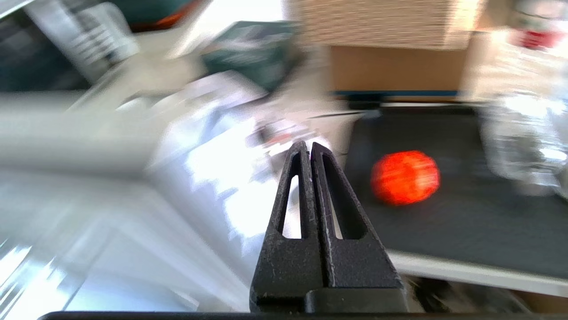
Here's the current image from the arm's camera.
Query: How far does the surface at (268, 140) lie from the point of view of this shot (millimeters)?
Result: 562 millimeters
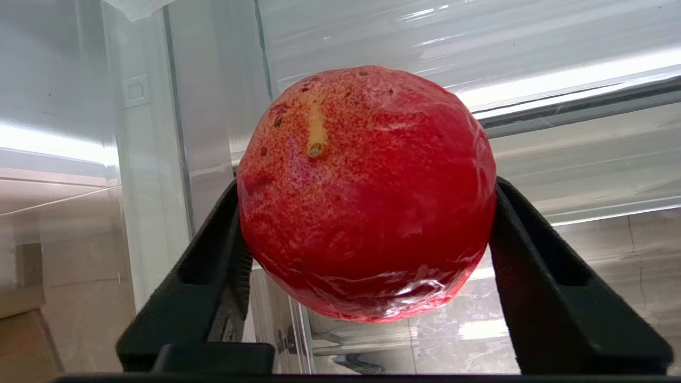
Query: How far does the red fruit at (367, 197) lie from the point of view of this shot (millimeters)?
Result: 75 millimeters
